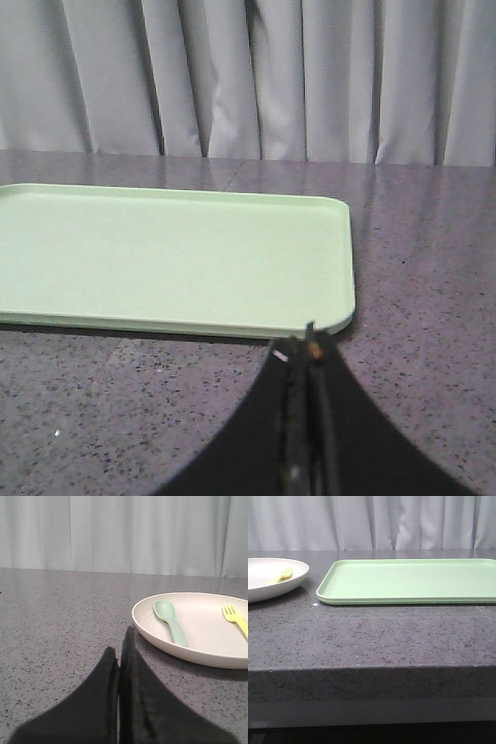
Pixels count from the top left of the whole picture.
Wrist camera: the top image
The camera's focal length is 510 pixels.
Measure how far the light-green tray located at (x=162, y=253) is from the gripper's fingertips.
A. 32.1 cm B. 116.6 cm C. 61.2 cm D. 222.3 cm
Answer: A
